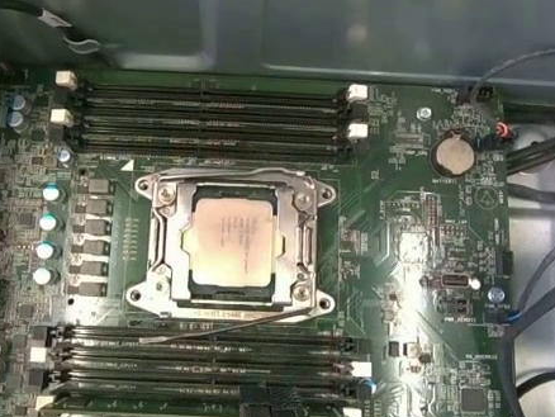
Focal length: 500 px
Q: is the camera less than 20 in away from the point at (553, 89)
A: Yes
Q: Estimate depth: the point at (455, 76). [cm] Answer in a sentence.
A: Along the camera's viewing axis, the point at (455, 76) is 27.7 cm out.
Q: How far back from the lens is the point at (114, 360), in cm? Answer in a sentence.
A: From where the picture was taken, the point at (114, 360) is about 23.9 cm away.
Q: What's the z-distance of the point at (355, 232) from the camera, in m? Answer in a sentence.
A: The point at (355, 232) lies at roughly 0.265 m from the camera.
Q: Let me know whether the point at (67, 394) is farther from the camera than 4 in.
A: Yes
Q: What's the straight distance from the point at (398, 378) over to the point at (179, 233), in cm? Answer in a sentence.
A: Taking depth into account, the point at (398, 378) and the point at (179, 233) are 13.1 cm apart.
